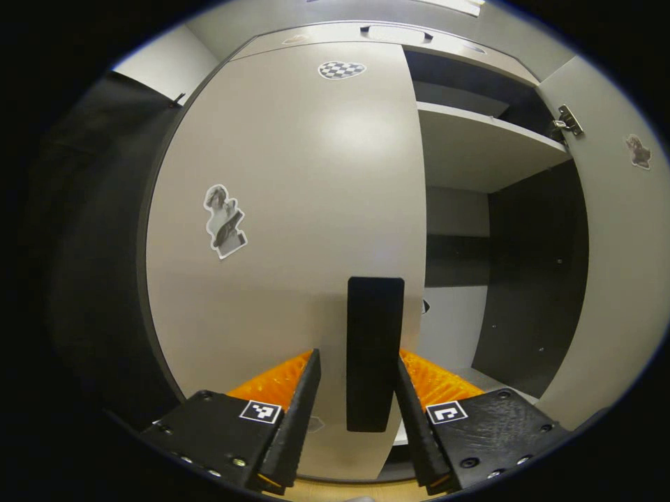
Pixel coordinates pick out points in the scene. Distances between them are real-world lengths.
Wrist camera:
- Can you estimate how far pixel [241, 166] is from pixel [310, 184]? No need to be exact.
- Roughly 6 cm.
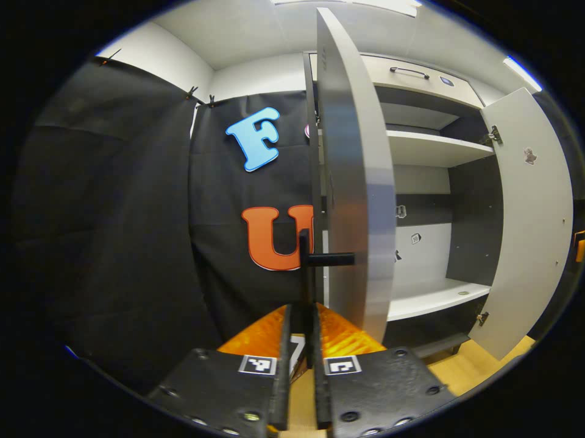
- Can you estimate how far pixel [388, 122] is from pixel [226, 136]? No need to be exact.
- Roughly 71 cm.
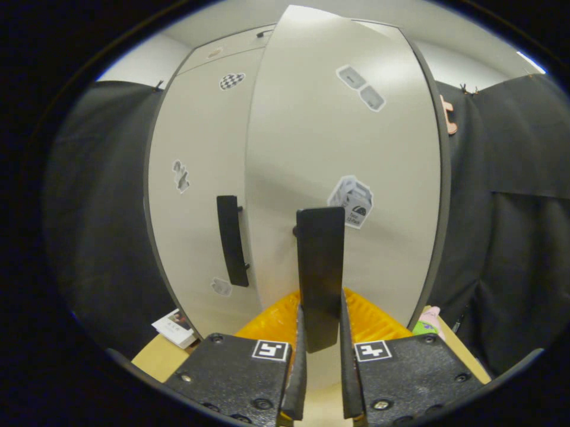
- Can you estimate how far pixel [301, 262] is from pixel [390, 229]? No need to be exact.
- Roughly 13 cm.
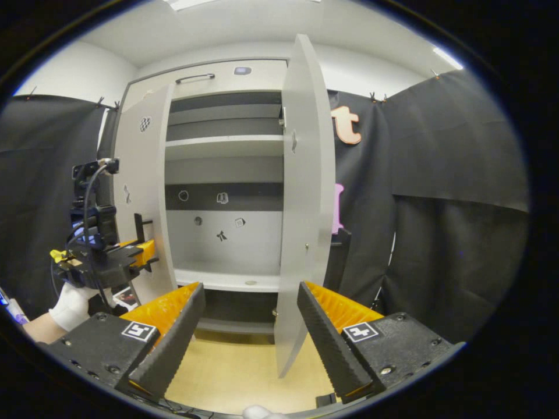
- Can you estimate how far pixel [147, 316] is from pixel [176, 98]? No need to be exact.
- Roughly 57 cm.
